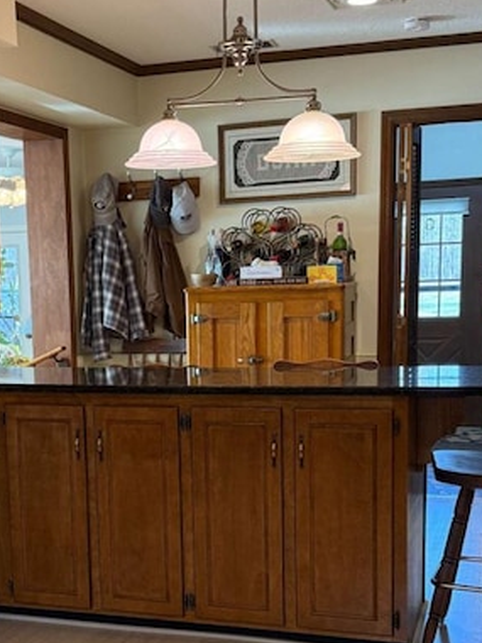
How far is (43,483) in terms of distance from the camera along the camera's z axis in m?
3.70

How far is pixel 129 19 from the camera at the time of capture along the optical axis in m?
4.97

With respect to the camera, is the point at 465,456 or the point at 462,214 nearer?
the point at 465,456

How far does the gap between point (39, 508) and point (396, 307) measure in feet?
9.04

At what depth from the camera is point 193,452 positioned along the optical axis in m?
3.52

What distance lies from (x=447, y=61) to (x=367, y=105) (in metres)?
0.46

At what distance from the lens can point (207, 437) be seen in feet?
11.5

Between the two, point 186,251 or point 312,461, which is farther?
point 186,251

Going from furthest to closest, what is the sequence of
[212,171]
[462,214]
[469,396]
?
[462,214], [212,171], [469,396]

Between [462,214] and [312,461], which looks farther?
[462,214]

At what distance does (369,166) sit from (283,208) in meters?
0.52

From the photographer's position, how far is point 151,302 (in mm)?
5955

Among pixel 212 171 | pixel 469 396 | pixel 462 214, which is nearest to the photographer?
pixel 469 396

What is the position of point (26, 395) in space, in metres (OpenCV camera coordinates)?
(-0.79, 0.27, 3.70)

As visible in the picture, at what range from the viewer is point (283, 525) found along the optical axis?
3453 mm

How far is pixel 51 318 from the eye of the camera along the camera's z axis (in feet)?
19.4

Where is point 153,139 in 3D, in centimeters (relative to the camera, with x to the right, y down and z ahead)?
(-32, -65, 375)

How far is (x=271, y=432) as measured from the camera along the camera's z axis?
11.3 ft

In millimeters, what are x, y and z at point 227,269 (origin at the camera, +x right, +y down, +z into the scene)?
(-80, -281, 5756)

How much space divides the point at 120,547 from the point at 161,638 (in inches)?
14.3

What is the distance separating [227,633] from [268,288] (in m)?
2.23

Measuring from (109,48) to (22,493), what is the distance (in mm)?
2790

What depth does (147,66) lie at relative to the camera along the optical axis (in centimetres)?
603
